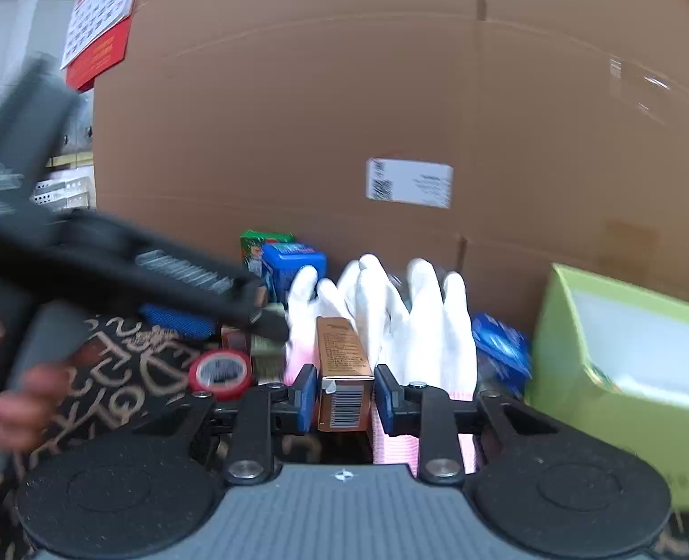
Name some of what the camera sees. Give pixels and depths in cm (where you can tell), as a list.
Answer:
- red tape (221, 370)
- dark cloth (122, 368): 21.9 cm
- green box (554, 346)
- blue packet (501, 346): 24.4 cm
- copper box (345, 359): 12.5 cm

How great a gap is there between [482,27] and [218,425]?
1.161 ft

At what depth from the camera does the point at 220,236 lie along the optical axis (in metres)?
0.39

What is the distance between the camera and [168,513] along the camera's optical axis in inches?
1.48

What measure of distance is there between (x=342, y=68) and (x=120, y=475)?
13.40 inches

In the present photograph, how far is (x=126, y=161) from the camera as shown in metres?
0.39

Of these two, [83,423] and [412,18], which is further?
[412,18]

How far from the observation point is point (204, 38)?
293 millimetres

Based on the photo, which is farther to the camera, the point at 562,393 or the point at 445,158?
the point at 445,158

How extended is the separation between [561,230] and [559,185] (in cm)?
4.6

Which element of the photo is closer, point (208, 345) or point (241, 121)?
point (208, 345)

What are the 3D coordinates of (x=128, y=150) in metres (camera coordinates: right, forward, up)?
(-0.309, 0.377, 0.188)

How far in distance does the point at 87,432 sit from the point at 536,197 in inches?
16.50

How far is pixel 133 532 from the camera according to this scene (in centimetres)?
3.1

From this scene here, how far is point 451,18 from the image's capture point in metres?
0.23

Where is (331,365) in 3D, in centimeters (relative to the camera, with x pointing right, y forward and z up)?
(-0.5, 12.0, -3.2)

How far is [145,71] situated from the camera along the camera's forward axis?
1.073 feet

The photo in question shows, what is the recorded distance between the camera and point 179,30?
29.3 cm
